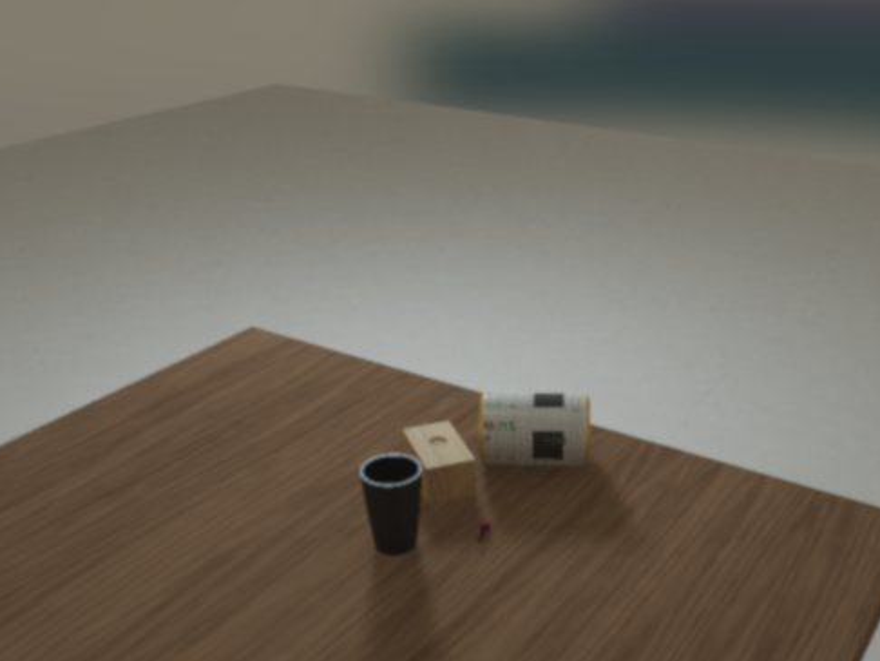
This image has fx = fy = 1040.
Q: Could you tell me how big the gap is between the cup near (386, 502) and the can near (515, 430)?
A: 11.1 cm
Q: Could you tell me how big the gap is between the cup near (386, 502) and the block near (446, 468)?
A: 4.3 cm
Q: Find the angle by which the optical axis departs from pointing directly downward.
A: 66°
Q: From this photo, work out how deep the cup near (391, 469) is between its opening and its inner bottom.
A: 7.1 cm
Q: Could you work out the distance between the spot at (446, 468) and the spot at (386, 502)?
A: 10.9 cm
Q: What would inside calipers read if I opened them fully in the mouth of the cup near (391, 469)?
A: 5.0 cm
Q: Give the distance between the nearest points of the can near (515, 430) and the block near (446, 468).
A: 1.5 cm
